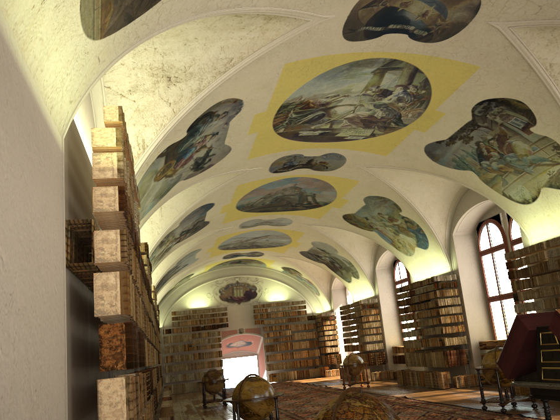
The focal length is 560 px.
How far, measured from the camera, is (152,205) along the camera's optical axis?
13.5 m

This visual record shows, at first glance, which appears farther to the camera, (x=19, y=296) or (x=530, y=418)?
(x=530, y=418)

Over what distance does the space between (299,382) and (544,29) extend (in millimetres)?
24191

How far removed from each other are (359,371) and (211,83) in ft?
53.0

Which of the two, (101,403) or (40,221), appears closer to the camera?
(40,221)

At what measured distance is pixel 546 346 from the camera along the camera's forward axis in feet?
19.8

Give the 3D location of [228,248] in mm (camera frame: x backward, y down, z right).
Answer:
(-29602, 2038, -2730)

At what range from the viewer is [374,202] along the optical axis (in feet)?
67.2

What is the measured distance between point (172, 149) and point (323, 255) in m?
18.8

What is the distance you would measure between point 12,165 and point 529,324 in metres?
5.50

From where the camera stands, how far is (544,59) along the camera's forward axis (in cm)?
1105

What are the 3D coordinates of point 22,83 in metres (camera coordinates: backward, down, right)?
(-4.17, -0.93, -1.89)

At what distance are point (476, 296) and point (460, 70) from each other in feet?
33.4

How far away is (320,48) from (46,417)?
8297 millimetres

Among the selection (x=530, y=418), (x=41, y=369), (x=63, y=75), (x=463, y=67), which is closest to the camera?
(x=41, y=369)

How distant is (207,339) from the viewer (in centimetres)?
3378

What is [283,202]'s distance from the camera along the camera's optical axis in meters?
21.9

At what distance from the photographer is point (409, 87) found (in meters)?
12.8

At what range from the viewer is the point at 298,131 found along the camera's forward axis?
1480cm

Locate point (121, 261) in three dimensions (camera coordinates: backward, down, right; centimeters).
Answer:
(-603, 56, -170)

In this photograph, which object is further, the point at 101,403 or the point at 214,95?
the point at 214,95

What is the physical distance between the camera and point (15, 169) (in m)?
3.81

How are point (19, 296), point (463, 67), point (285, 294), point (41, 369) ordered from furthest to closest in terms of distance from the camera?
point (285, 294)
point (463, 67)
point (41, 369)
point (19, 296)
